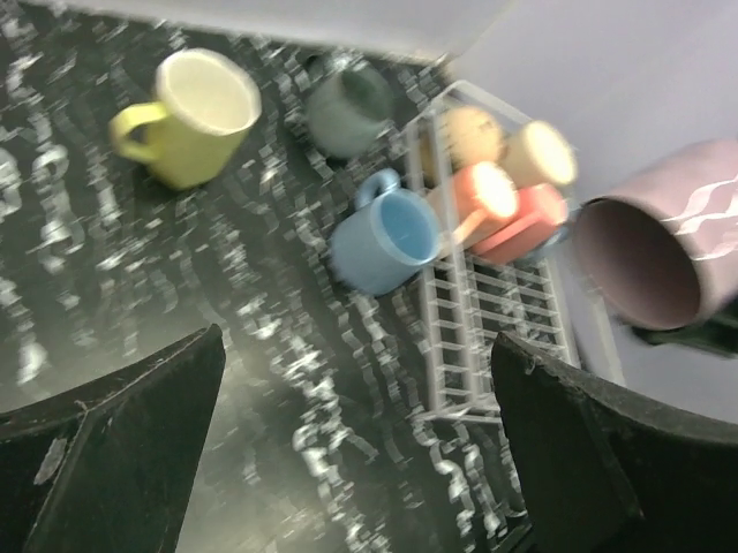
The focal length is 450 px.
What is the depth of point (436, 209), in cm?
54.5
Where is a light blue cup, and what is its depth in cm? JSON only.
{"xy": [385, 242], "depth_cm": 46.9}
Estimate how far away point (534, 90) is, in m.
0.784
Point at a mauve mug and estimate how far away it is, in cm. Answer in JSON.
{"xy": [654, 241], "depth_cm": 29.0}
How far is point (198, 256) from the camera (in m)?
0.440
